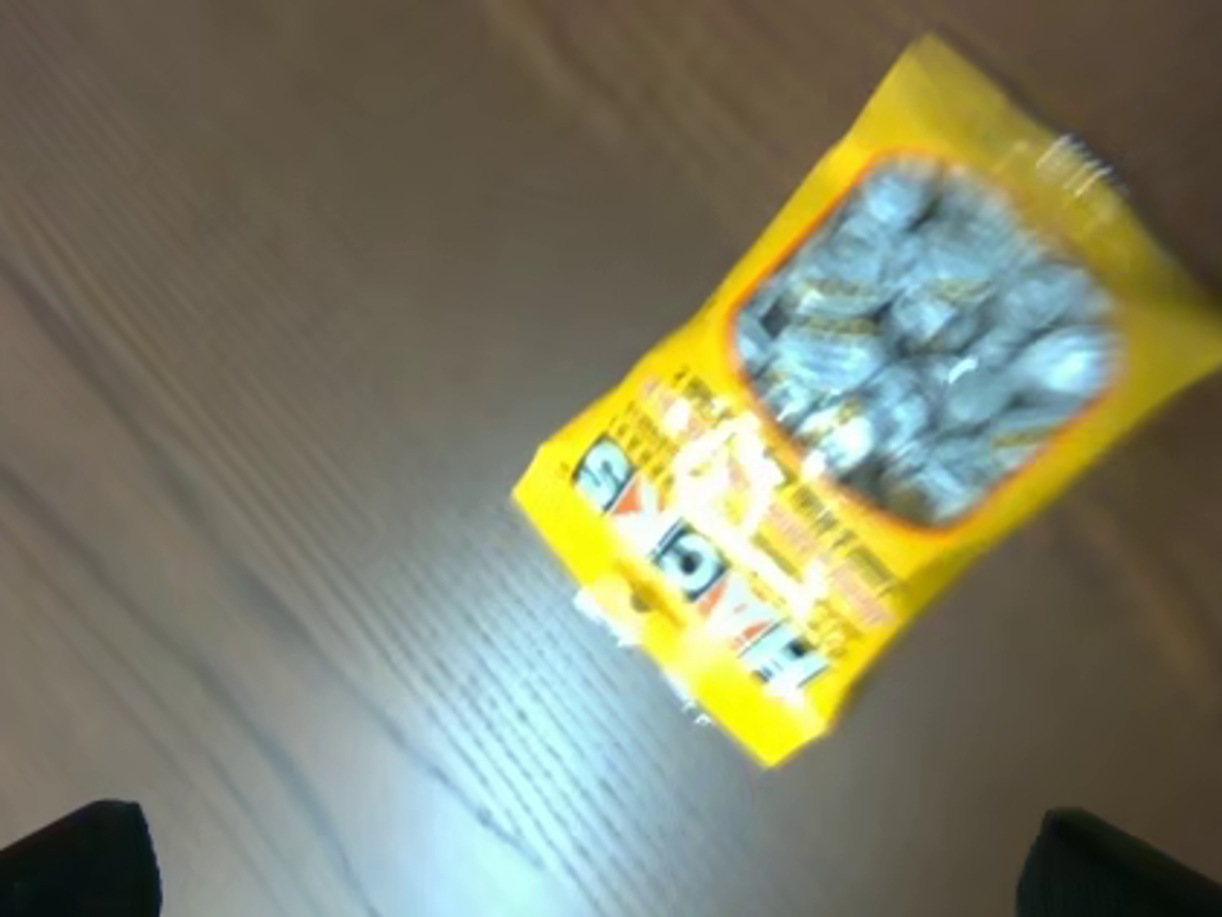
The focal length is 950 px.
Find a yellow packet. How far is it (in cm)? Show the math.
Location: (956, 320)
Endpoints: (657, 659), (1104, 172)
Size in pixels = √((1104 - 657)² + (659 - 172)²) = 661 px
Physical size ≈ 17.0 cm
Distance = focal length × physical size / size in pixels = 950 × 17.0 / 661 = 24.4 cm
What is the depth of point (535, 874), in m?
0.305
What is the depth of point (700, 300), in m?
0.271
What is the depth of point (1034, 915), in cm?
9.2
